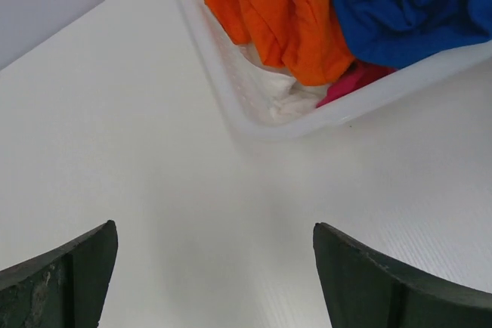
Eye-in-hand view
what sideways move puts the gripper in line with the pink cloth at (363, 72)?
11.0 cm to the right.
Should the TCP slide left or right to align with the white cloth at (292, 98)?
Right.
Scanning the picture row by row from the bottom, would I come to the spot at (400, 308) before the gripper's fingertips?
Yes.
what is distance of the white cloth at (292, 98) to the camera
28.9 cm.
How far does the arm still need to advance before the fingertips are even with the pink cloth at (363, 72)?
14.2 cm.
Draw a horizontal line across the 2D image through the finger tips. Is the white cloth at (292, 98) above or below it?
Above.
